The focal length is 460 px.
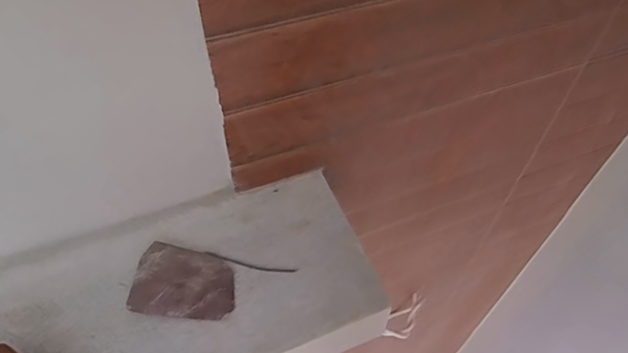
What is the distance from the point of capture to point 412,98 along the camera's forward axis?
54.5 centimetres

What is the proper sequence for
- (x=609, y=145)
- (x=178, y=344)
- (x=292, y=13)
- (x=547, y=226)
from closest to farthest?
(x=292, y=13) < (x=178, y=344) < (x=609, y=145) < (x=547, y=226)

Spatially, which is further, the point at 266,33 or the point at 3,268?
the point at 3,268

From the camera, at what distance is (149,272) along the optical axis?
1.526 feet

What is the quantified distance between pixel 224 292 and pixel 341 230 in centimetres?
14.2

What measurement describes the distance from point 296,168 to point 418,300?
0.635 meters

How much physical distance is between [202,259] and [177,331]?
0.250ft

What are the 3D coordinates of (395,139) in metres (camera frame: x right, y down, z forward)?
(0.104, -0.047, 0.592)

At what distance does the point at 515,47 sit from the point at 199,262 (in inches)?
17.22

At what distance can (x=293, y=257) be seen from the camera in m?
0.491

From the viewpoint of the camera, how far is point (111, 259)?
490 mm

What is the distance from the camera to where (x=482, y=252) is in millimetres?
1318

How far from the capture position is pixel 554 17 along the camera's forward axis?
532 millimetres

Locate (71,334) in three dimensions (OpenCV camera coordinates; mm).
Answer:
(-232, 151, 441)

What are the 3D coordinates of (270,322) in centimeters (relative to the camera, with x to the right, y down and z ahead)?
(-4.3, 14.3, 45.3)

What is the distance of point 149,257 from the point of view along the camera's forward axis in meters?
0.478

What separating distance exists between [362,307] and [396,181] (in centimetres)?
25.1

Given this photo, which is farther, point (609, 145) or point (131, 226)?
point (609, 145)

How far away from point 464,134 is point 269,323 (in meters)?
0.403

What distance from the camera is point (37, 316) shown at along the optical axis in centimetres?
45.0

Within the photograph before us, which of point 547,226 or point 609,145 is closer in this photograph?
point 609,145

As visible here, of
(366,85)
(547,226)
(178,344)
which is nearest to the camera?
(178,344)

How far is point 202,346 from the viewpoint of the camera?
0.435 meters
